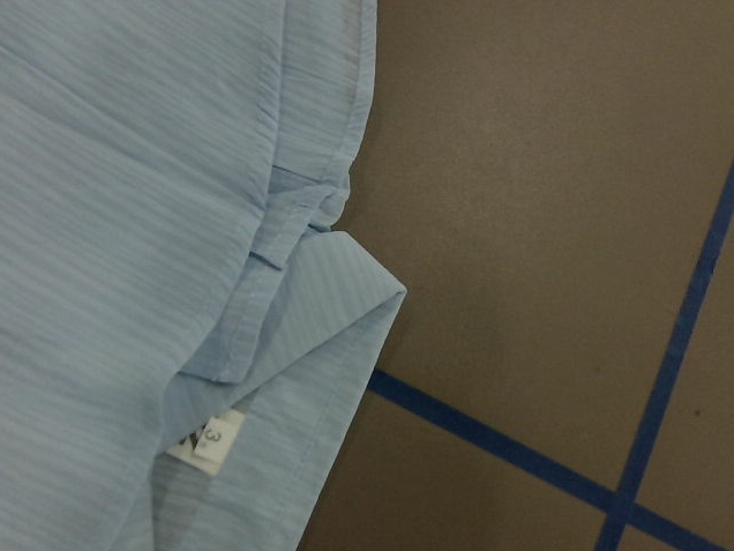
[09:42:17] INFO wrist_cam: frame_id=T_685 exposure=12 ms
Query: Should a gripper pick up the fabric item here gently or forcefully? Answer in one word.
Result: Gently
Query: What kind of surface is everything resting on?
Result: A flat brown surface with blue lines
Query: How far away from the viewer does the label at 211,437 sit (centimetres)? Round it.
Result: About 21 cm
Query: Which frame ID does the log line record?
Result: T_685
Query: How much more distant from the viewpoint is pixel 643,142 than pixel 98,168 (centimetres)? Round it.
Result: About 6 cm
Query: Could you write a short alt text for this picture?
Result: A folded, light blue striped garment with a small white tag lies on a brown surface marked with dark blue lines.
